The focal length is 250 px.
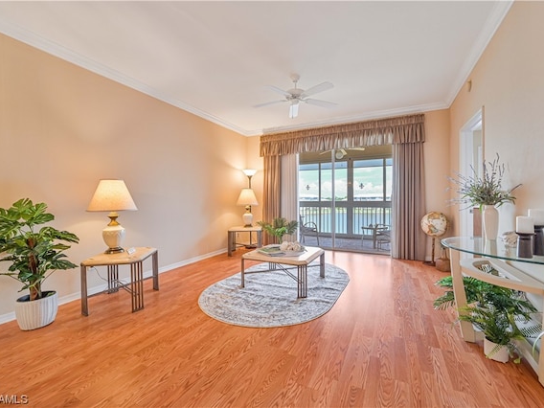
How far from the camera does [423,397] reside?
139 centimetres

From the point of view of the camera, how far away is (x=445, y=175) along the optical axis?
414cm

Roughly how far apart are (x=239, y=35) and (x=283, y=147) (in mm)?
3105

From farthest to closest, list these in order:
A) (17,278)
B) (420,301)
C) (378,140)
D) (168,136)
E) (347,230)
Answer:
(347,230) > (378,140) > (168,136) > (420,301) > (17,278)

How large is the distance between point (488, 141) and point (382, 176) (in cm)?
267

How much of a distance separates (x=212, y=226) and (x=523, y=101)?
4346 millimetres

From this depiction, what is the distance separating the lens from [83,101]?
2.82 m

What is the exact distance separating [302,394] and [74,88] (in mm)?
3583

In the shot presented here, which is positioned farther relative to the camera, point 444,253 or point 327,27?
point 444,253

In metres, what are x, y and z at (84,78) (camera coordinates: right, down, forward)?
(-2.13, -1.43, 2.82)

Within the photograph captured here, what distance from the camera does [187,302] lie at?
2.71m

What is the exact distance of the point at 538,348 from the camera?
162 cm

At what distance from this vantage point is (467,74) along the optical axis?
3.00 metres

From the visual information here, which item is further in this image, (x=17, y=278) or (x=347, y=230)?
(x=347, y=230)

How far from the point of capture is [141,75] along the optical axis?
316 cm

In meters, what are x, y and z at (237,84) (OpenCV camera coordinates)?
(-0.48, -1.63, 3.41)

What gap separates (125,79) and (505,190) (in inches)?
168

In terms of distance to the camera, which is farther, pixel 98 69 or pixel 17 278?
pixel 98 69

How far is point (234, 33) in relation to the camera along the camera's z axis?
7.74 feet

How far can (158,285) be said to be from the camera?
3.12 m

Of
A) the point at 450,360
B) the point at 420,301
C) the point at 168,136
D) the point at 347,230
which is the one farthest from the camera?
the point at 347,230

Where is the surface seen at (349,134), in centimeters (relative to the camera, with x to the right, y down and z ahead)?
(148, -134, 481)

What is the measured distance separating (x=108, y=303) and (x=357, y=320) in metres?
2.59
